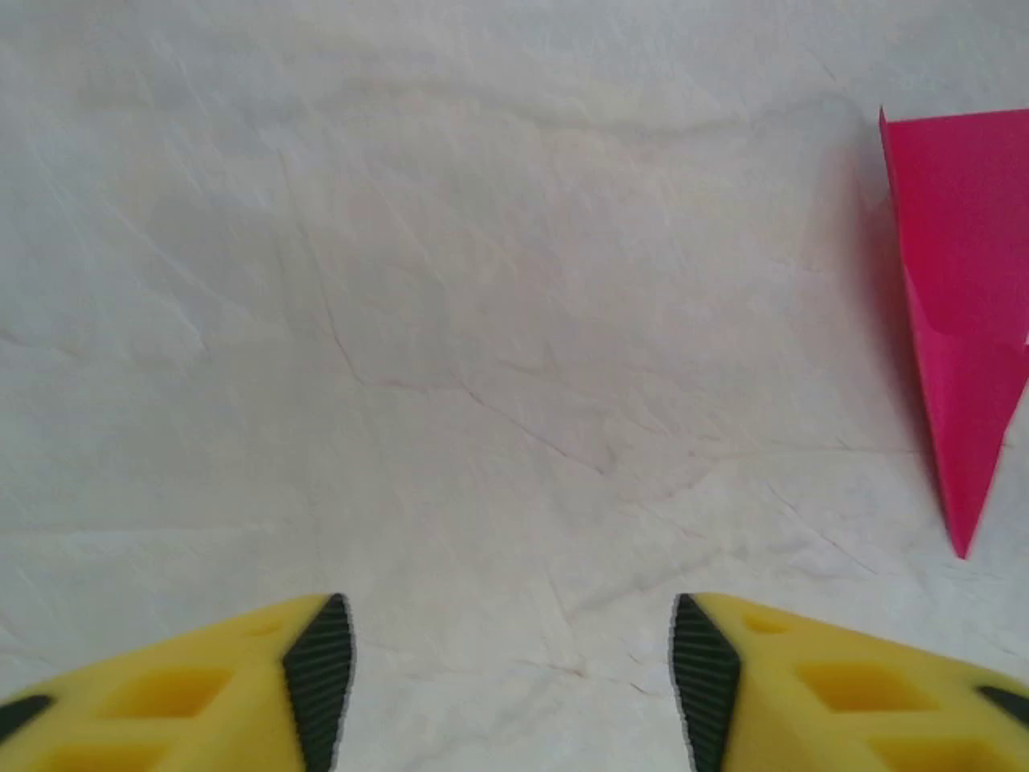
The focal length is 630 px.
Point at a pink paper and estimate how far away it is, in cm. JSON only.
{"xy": [959, 169], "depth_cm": 27.6}
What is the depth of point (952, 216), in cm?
27.5
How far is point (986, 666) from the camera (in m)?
0.259
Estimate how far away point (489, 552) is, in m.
0.207
